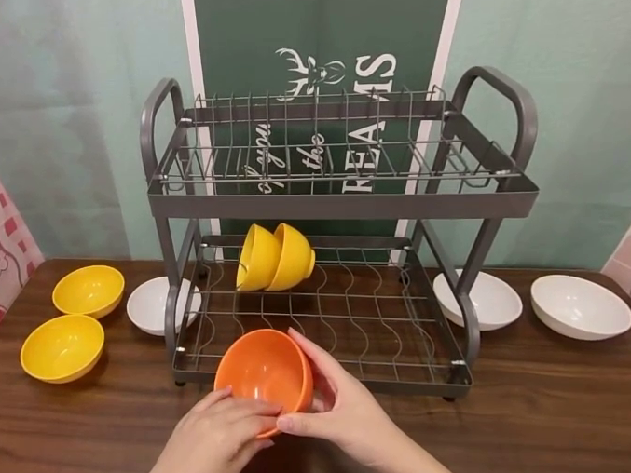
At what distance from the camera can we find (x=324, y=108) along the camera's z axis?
23.27 inches

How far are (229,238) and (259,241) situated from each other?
0.435 feet

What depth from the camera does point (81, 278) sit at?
2.112 feet

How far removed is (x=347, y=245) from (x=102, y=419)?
45.5 centimetres

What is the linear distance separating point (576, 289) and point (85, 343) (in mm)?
698

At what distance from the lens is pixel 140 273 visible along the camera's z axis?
0.744m

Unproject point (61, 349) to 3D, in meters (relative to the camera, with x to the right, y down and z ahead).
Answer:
(-0.338, 0.172, 0.535)

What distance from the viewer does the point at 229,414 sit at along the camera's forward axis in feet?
1.354

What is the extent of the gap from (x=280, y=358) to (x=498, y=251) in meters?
0.509

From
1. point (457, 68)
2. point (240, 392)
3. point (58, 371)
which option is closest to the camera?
point (240, 392)

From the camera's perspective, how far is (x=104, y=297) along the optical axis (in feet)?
2.144

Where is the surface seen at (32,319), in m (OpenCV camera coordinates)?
(-0.475, 0.162, 0.661)

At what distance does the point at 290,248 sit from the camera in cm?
60.6

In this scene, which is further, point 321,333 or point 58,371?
point 321,333

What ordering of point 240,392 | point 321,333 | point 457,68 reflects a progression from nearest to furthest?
point 240,392, point 457,68, point 321,333

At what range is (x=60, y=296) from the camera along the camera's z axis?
0.623 meters

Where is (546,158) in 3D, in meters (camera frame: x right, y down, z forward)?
(0.321, -0.126, 0.694)

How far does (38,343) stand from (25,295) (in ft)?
0.686

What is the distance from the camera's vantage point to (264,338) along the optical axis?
480 millimetres

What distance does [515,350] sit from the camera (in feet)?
2.282

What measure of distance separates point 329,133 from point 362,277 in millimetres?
293

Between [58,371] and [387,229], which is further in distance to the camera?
[387,229]

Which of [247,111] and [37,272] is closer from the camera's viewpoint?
[247,111]
